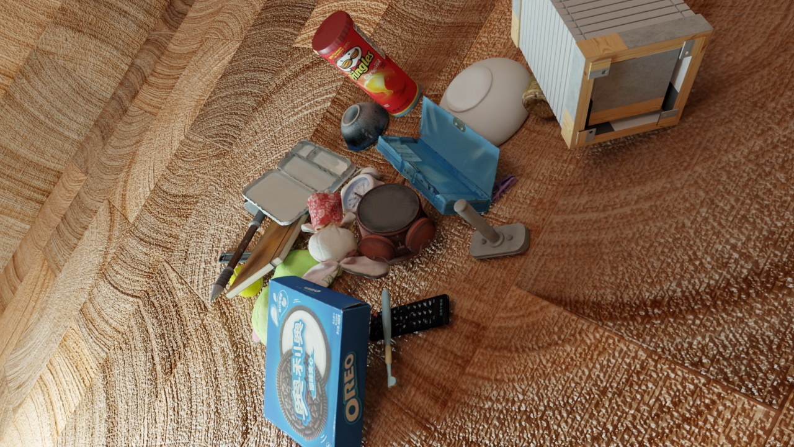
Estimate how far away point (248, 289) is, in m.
1.119
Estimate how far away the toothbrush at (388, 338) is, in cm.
85.2
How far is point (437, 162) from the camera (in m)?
0.855
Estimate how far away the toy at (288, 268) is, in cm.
101.6
